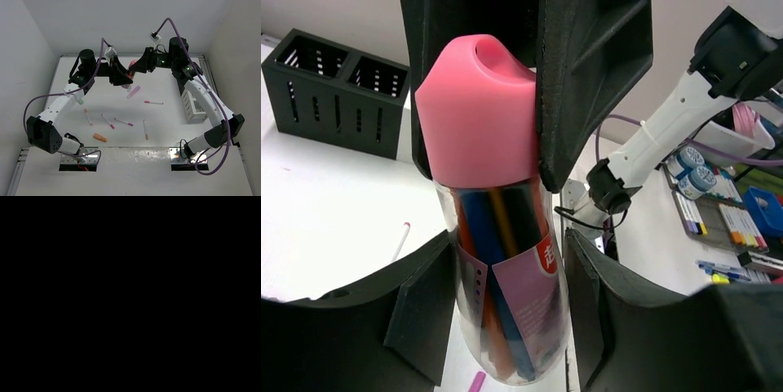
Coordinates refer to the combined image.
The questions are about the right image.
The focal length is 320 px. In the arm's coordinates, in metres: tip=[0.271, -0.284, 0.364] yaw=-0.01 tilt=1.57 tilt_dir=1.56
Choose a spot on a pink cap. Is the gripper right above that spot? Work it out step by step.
Pink cap: at (477, 115)
Going straight down, the gripper lands at: (510, 236)
Offset right in the image ~ -0.029 m
Offset up in the image ~ -0.007 m (as if seen from straight overhead; perspective puts the point's pixel above the landing spot)
Image right, in the arm's axes = (cos(yaw), sin(yaw)) = (cos(-0.01), sin(-0.01)) = (1.000, -0.010)
Image up, in the arm's axes = (-sin(yaw), cos(yaw)) = (0.010, 1.000)
Move = offset right * image right + offset up * image up = -0.029 * (1.000, -0.010) + (-0.007) * (0.010, 1.000) = (-0.029, -0.007) m
Target = tip + move = (0.271, -0.284) + (-0.029, -0.007) = (0.242, -0.291) m
Distance to move = sqrt((-0.029)**2 + (-0.007)**2) = 0.030 m
Lined up (within 0.02 m)? 0.030 >= 0.02, so no
